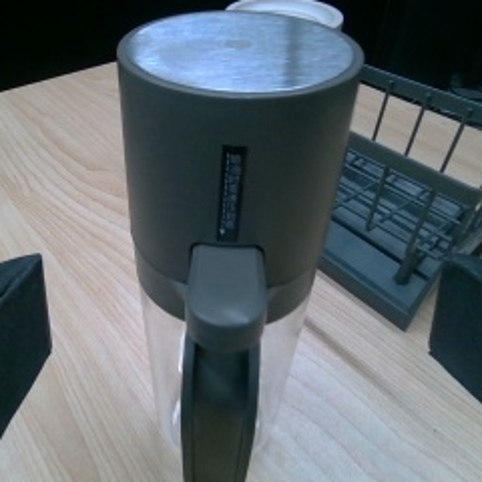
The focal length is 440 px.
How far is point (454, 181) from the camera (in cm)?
20.2
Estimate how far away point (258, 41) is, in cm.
10.3
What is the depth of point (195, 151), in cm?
9.2
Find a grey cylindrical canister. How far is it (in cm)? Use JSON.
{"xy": [239, 79], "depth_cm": 8.7}
